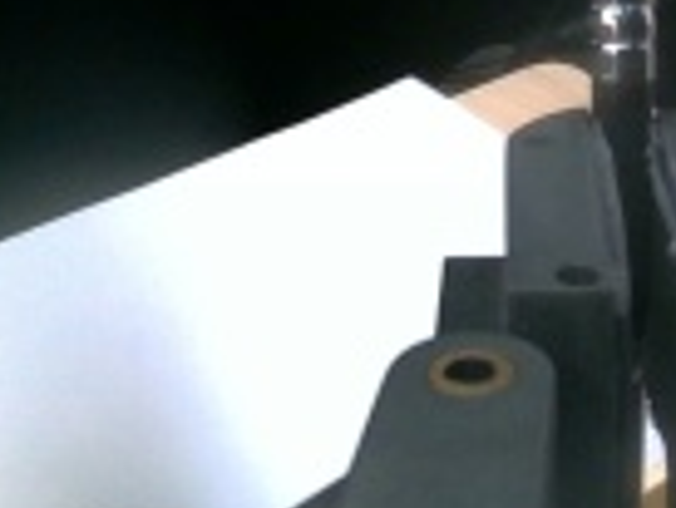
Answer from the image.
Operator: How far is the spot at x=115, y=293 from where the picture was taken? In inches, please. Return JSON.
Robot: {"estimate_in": 20.2}
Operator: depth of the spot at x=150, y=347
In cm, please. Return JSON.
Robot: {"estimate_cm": 47.7}
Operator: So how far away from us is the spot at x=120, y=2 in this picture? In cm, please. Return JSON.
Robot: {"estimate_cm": 104.4}
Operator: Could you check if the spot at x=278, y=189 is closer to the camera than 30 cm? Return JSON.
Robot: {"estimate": false}
